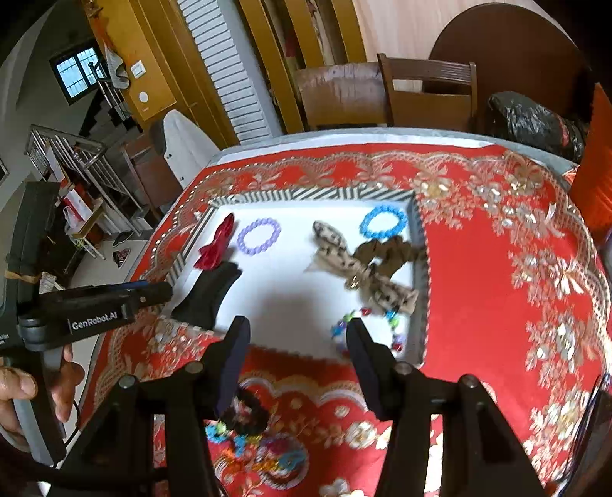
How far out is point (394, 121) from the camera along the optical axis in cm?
74.4

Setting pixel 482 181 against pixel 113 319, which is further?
pixel 482 181

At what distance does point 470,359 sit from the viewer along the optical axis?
0.176 meters

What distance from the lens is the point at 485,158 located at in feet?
1.195

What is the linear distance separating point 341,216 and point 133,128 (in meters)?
3.684

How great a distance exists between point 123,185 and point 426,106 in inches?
95.05

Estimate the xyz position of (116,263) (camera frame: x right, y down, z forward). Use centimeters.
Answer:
(-186.0, 12.2, 177.0)

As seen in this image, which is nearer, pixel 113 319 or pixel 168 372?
pixel 113 319

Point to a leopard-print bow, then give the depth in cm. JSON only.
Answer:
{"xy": [364, 272], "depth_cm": 24.5}

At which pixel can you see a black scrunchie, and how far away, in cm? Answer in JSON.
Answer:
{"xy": [244, 418], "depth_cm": 18.6}

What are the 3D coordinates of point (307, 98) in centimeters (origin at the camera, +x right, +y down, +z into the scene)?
(1.2, -63.5, 84.8)

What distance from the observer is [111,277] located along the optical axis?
5.445 ft

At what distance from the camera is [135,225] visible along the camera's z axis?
193.3 cm

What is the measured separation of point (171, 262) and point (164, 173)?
786 mm

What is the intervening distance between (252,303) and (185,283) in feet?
0.419

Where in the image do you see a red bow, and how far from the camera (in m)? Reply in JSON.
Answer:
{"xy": [216, 249], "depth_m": 0.302}

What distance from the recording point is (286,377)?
0.212 meters

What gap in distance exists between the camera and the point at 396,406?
61 mm

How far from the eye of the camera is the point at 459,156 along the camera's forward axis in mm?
382

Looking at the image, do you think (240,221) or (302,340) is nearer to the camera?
(302,340)

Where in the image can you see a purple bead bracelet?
[259,236]

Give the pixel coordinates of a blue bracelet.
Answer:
[383, 225]
